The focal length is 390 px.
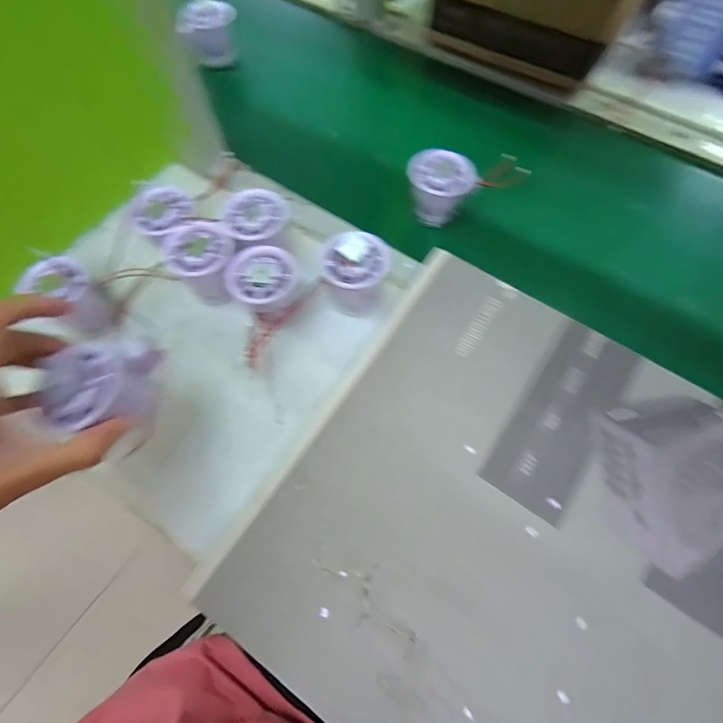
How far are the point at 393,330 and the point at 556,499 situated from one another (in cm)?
19.3

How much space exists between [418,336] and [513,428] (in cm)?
11.4

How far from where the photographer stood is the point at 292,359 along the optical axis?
351 millimetres

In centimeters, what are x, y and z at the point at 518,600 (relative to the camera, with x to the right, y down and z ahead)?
(11.6, 17.8, 29.1)

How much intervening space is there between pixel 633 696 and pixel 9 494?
0.406m

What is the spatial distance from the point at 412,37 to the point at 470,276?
0.403 meters

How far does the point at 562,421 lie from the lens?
33.1 cm

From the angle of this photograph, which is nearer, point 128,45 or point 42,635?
point 128,45

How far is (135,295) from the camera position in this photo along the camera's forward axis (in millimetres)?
380

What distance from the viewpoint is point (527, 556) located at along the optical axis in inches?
11.81

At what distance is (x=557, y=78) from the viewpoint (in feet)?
1.659

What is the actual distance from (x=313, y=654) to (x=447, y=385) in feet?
0.745

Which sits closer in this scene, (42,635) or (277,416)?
(277,416)

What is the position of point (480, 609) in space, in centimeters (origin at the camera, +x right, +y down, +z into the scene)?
(8.9, 18.5, 29.3)

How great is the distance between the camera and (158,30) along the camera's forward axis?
367 mm

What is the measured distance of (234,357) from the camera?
1.183 feet

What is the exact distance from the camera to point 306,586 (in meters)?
0.294

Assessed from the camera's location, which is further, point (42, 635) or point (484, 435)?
point (42, 635)

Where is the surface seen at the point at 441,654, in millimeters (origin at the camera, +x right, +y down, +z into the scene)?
(58, 212, 283)

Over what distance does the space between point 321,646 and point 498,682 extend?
125 millimetres

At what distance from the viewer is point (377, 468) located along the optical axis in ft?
1.087

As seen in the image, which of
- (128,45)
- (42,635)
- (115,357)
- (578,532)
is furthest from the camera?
(42,635)

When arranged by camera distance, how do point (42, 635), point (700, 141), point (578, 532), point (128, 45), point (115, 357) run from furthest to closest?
1. point (42, 635)
2. point (700, 141)
3. point (128, 45)
4. point (578, 532)
5. point (115, 357)
